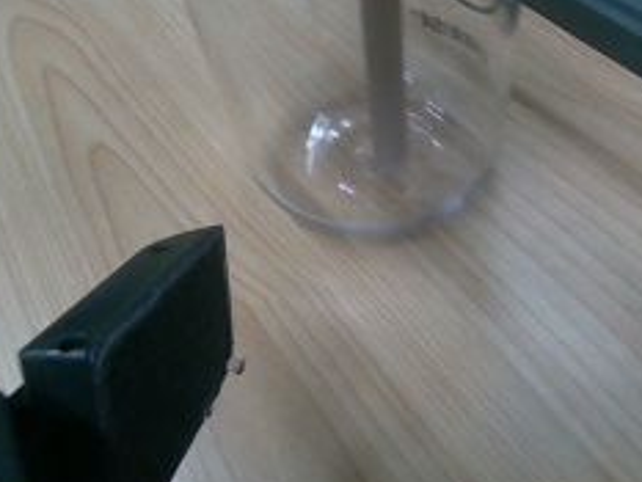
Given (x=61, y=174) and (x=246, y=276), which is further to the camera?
(x=61, y=174)

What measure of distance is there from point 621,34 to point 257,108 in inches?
5.05

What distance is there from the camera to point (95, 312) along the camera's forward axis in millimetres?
72

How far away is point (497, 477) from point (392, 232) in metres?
0.066

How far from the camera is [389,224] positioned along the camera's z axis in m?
0.155

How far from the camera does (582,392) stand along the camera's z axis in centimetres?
12.8

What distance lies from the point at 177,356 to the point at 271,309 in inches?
2.93

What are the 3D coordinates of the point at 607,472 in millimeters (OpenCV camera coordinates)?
(60, 48, 118)

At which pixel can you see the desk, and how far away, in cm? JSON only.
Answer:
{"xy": [17, 111], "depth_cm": 21.6}

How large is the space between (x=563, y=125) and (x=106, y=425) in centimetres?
15.5

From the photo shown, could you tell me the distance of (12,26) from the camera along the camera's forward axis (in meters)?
0.248

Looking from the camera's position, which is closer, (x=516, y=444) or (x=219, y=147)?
(x=516, y=444)

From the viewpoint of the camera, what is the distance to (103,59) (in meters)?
0.227

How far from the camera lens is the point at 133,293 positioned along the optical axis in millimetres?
76

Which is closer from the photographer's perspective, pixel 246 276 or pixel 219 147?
pixel 246 276

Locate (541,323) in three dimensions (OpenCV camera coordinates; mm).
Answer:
(53, 20, 139)

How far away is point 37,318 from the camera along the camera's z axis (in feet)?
0.542

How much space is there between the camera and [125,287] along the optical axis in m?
0.078
